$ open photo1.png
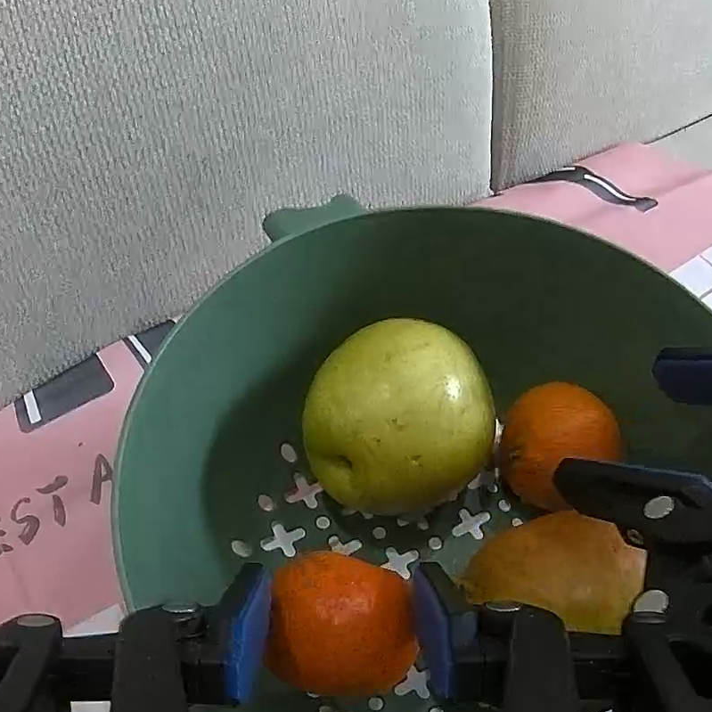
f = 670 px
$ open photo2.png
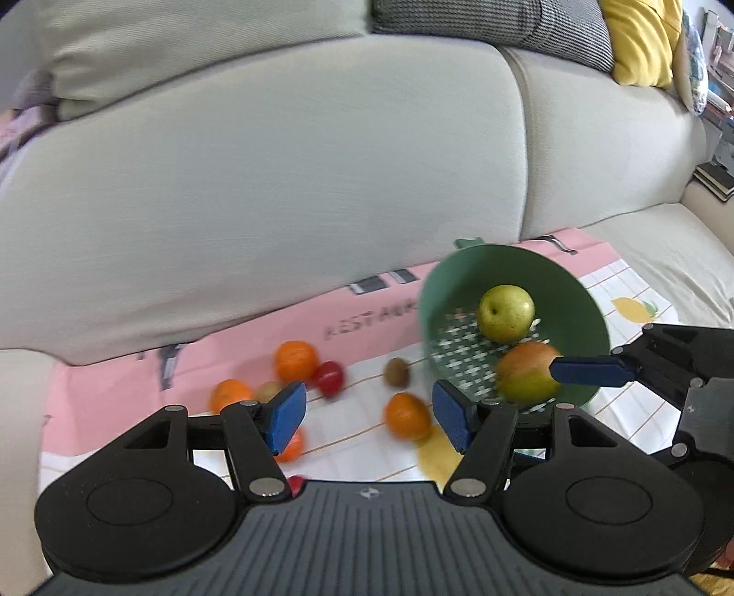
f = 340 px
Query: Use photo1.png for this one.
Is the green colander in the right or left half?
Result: left
